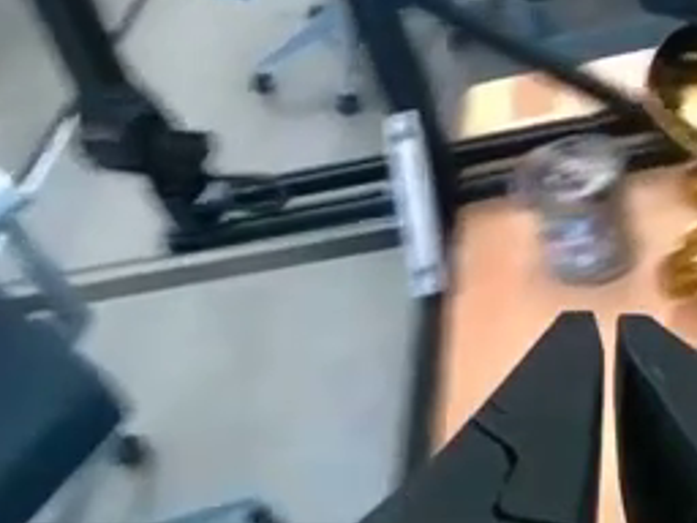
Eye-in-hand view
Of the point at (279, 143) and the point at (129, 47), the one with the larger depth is the point at (129, 47).
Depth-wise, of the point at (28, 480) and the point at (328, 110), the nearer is the point at (28, 480).
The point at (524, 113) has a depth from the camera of 2.9 ft.
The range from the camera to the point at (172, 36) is 11.1 ft.
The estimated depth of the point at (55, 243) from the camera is 8.6 ft.
